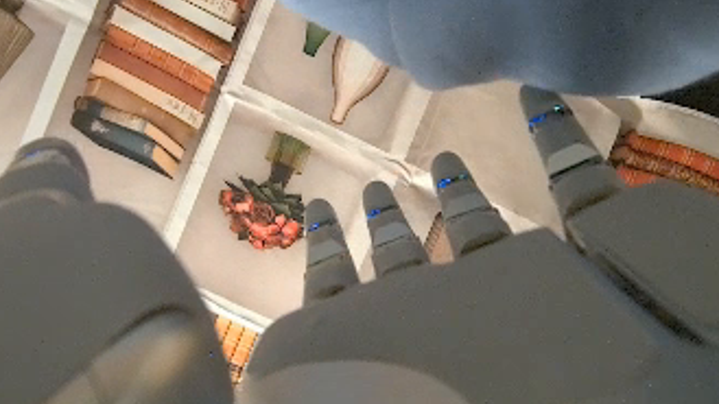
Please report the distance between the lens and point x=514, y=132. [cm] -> 53.0 cm
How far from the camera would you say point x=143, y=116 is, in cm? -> 47.7 cm
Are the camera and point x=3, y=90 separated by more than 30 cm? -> yep
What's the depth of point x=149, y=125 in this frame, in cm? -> 47.8 cm
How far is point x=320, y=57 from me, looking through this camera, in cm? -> 48.5 cm
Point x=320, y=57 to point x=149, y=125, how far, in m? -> 0.187 m
